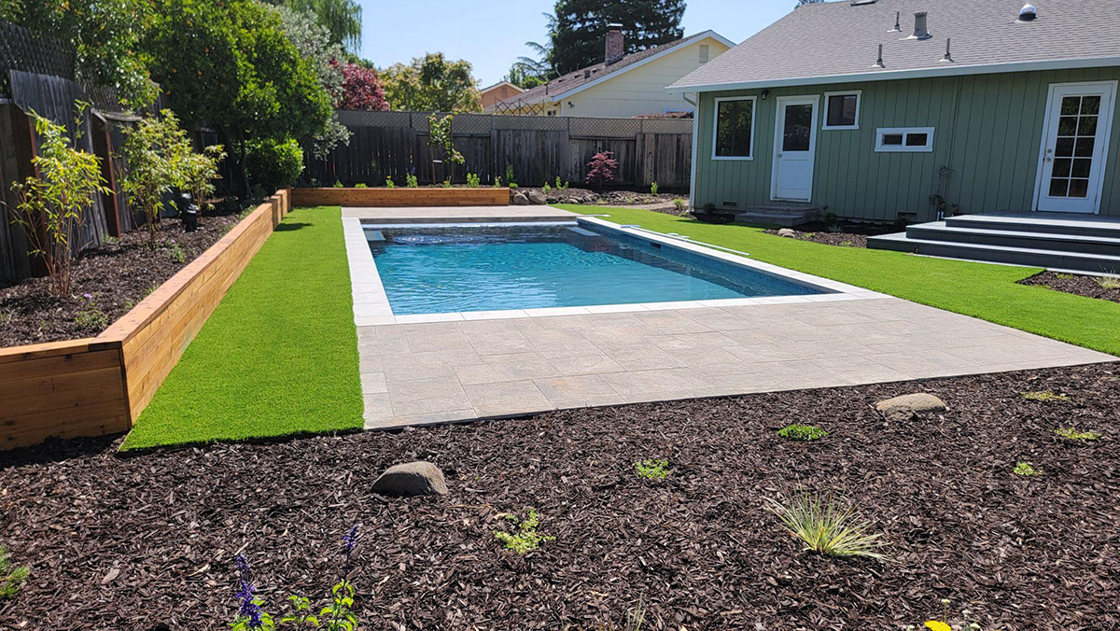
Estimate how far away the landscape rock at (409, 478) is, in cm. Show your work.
Endpoints: (371, 486), (446, 483)
Real size ~ 31.9 cm
Size in the image = sqrt((446 - 371)**2 + (486 - 483)**2) = 75 px
Focal length ~ 740 px
Distance from the camera = focal length * real size / size in the image = 740 * 31.9 / 75 = 314.7 cm
